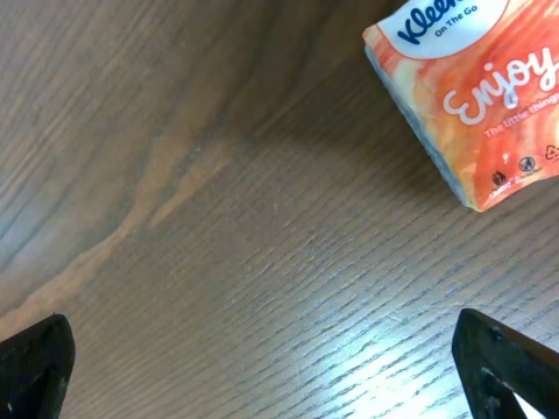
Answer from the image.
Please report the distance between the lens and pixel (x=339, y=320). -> approximately 17.2 centimeters
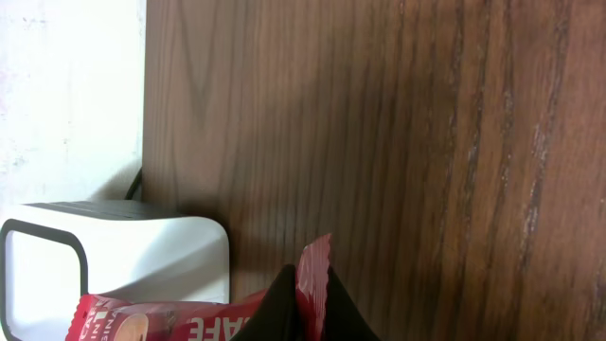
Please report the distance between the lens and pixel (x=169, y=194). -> approximately 22.7 centimeters
